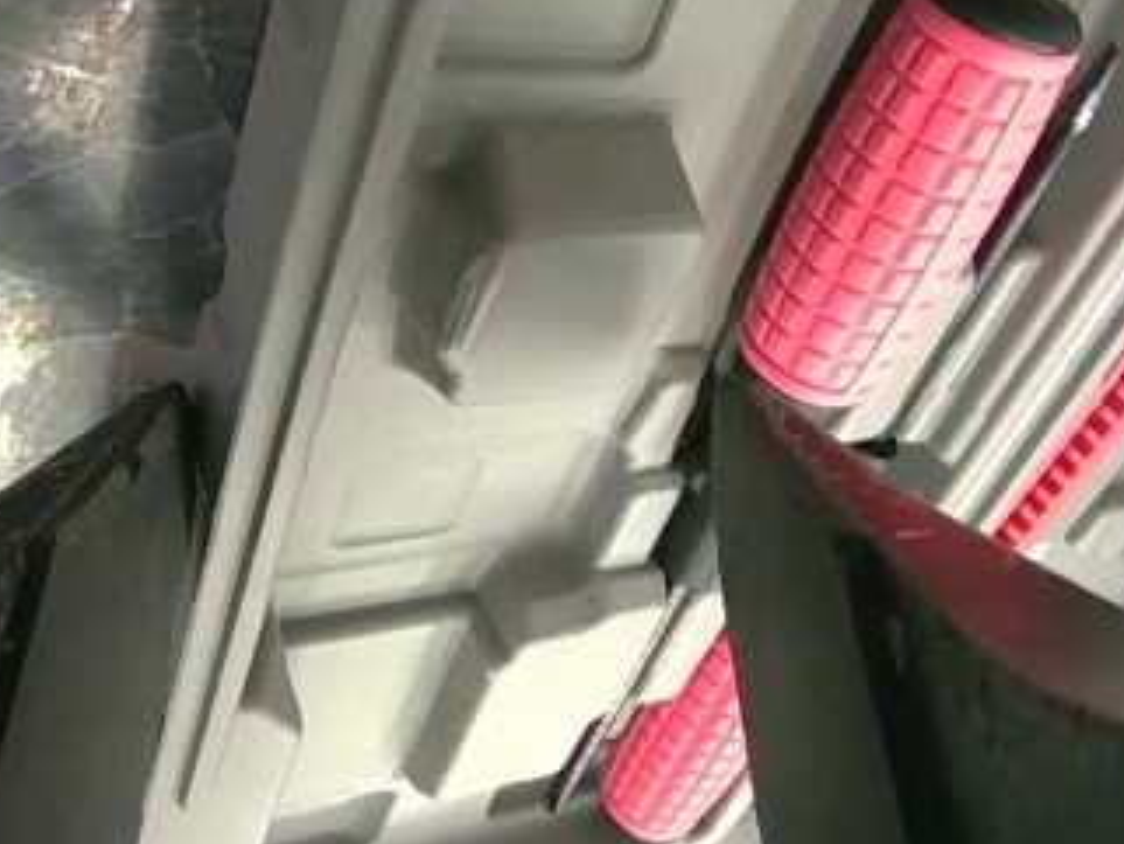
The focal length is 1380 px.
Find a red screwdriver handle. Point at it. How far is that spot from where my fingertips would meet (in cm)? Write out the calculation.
Where the fingertips would meet: at (450, 424), depth ≈ 14.9 cm
Red screwdriver handle: at (926, 141), depth ≈ 15.2 cm
Forward = object depth - fingertip depth = 15.2 - 14.9 = 0.3 cm
Right of the fingertips ≈ 5.3 cm
Down from the fingertips ≈ -3.1 cm
Distance = sqrt(forward^2 + right^2 + down^2) = sqrt(0.3^2 + 5.3^2 + (-3.1)^2) = 6.1 cm
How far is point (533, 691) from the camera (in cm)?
20.2
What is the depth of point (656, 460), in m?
0.19
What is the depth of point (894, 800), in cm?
8.6
